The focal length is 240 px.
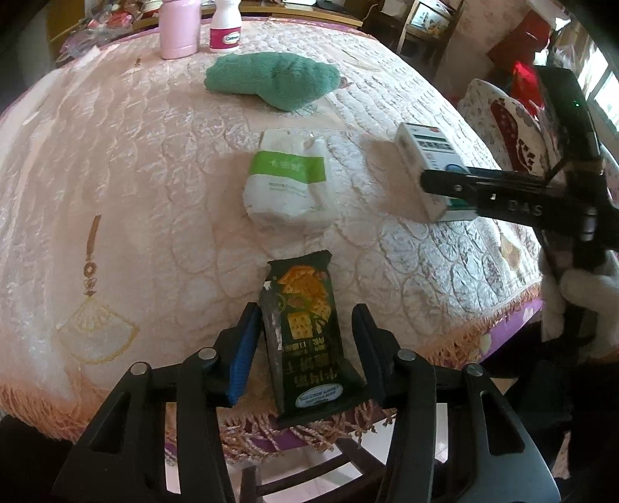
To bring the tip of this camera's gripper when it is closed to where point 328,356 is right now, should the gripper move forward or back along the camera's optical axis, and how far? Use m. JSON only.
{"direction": "back", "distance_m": 0.025}

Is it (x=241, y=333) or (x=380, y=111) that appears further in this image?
(x=380, y=111)

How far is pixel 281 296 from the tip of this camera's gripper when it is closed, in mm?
25

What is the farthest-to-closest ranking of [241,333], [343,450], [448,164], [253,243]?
1. [343,450]
2. [448,164]
3. [253,243]
4. [241,333]

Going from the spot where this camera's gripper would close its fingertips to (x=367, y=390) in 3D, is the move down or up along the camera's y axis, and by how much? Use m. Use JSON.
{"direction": "down", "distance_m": 0.036}

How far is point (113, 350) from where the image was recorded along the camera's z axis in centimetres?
9.7

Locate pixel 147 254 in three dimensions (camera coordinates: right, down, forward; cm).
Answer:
(-9.8, 0.1, 12.5)

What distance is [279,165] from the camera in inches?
5.74

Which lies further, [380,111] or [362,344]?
[380,111]

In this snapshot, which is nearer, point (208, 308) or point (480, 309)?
point (208, 308)

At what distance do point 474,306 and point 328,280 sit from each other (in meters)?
0.14

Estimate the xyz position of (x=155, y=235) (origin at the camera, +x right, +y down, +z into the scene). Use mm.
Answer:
(-97, -11, 130)

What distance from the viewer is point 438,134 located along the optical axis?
0.19 m

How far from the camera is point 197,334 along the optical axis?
11.4 cm

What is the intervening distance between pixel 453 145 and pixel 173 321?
0.37m

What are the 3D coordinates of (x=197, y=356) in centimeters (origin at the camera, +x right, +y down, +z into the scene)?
(-3.9, 3.7, 7.4)

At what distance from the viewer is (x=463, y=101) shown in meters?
0.73

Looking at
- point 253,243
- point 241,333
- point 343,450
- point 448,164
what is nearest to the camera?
point 241,333

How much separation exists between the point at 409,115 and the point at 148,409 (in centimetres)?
36.8

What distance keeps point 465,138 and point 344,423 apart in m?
0.41

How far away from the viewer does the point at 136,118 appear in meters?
0.17

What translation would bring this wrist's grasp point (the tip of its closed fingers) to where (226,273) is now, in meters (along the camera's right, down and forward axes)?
(-0.045, -0.023, 0.001)

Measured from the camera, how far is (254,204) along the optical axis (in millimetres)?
129

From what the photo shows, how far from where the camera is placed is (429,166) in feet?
0.55

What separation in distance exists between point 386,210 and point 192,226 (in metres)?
0.14

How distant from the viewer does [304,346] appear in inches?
4.12

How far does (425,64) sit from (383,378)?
5.629ft
